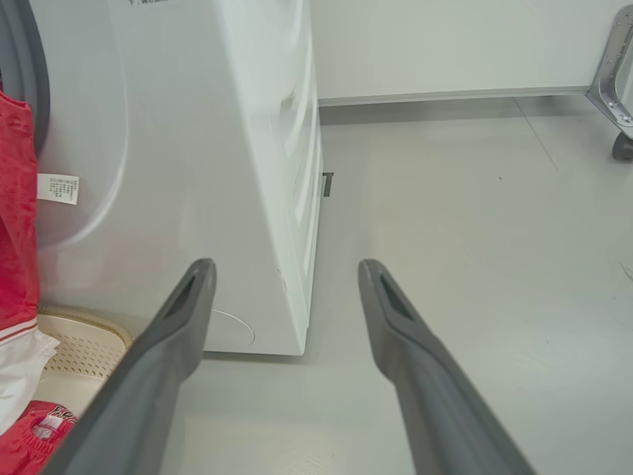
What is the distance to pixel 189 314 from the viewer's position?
8.2 cm

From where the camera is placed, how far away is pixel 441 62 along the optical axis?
30.93 inches

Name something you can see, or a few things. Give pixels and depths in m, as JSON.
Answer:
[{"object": "caster", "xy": [625, 143], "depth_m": 0.715}, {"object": "washing machine", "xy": [183, 156], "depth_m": 0.257}]

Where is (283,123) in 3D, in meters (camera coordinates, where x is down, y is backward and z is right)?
(-0.112, -0.364, -0.034)

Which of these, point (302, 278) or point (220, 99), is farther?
point (302, 278)

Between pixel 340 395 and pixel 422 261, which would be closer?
pixel 340 395

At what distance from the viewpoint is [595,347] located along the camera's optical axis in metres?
0.47

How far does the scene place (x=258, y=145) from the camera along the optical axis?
26.6 cm

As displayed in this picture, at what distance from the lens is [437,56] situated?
77.6cm

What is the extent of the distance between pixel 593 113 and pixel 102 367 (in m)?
1.07

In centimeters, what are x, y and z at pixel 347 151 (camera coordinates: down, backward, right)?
(-19.6, -85.7, 6.6)

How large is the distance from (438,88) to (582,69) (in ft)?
0.88

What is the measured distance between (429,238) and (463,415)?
592 millimetres

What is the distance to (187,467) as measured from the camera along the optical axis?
38.4 centimetres

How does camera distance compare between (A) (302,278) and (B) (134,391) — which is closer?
(B) (134,391)

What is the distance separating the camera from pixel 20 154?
25.7 cm

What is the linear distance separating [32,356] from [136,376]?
455 mm

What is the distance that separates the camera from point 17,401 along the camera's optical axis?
1.191 feet
